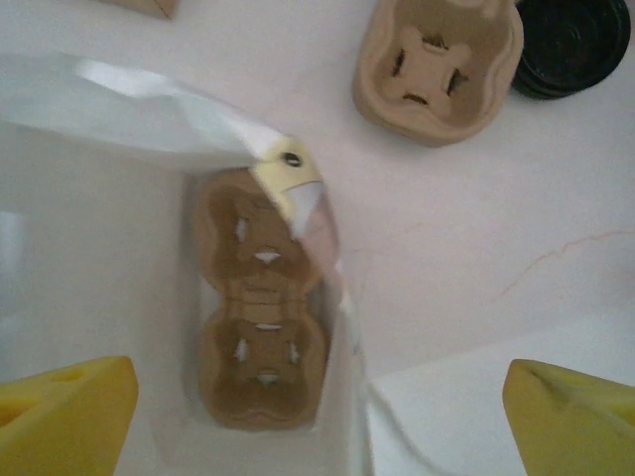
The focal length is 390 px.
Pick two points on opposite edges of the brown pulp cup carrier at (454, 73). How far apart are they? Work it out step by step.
True span ≈ 11.0 cm
Opposite edges: (355, 73), (514, 73)
Span in pixels = 514 - 355 = 159 px
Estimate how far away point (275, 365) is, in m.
0.364
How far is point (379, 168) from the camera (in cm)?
35.4
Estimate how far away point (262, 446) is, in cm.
34.6
